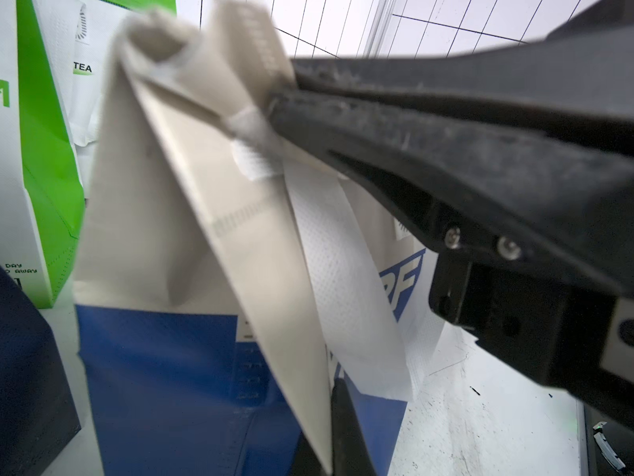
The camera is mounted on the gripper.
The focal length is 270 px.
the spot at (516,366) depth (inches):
3.0
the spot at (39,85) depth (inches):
8.4
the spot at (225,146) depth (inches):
2.5
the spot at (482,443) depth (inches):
10.9
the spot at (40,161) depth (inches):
8.6
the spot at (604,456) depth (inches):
12.1
